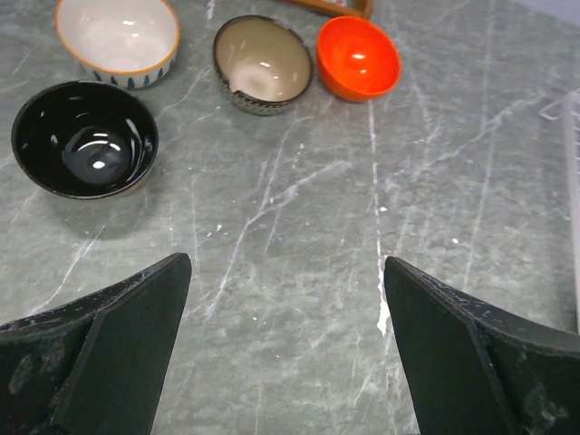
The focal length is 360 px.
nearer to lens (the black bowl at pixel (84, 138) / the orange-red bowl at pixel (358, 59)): The black bowl
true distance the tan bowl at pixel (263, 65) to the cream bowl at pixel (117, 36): 16 centimetres
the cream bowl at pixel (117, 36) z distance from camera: 38 centimetres
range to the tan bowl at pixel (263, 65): 43 centimetres
